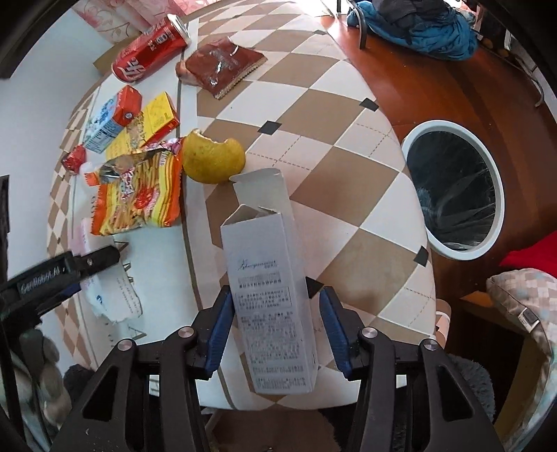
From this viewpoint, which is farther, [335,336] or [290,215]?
[290,215]

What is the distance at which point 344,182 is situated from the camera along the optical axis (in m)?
0.132

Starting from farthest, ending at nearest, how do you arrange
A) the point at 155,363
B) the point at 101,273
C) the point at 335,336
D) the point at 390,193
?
the point at 101,273
the point at 390,193
the point at 335,336
the point at 155,363

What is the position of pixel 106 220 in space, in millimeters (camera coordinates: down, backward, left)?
(-15, -152, 157)

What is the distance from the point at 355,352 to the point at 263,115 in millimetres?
164

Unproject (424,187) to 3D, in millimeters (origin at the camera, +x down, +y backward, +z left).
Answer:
(-127, -450, -384)

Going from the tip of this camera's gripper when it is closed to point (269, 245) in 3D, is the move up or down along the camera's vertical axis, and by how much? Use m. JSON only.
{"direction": "up", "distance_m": 0.032}

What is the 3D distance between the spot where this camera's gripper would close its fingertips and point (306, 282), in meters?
0.019

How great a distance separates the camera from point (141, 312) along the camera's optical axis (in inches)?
6.25

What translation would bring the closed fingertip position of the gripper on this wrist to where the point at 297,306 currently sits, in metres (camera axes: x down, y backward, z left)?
(-0.004, 0.033, -0.008)

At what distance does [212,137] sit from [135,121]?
10.9cm

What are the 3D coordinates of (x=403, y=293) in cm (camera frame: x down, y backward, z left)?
(3.7, -11.9, -8.3)

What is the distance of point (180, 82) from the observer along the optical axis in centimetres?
17.5

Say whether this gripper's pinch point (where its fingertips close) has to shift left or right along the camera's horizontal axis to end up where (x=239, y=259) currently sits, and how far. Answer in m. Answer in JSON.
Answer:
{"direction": "left", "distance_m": 0.020}

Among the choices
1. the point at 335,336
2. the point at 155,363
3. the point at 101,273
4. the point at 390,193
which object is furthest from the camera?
the point at 101,273

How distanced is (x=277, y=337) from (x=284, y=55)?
0.748ft

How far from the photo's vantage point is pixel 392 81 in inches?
20.99

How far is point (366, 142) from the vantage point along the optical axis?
0.130m

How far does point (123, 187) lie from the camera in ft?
0.527

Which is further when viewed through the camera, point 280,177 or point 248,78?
point 248,78

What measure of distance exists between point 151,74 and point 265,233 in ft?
0.958

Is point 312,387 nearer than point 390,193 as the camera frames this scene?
Yes

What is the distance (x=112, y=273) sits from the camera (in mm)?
156

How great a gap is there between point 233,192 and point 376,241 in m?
0.102

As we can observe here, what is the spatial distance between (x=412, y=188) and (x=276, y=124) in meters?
0.109

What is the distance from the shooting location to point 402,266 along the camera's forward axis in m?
0.120

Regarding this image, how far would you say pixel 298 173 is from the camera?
139mm
